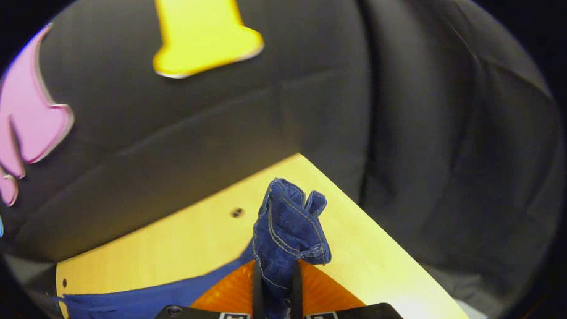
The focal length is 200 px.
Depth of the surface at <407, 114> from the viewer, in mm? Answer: 408
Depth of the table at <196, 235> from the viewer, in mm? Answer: 347
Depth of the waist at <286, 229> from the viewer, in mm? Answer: 137
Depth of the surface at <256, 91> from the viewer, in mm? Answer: 341
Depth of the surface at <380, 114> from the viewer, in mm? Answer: 464
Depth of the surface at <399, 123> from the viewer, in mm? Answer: 435
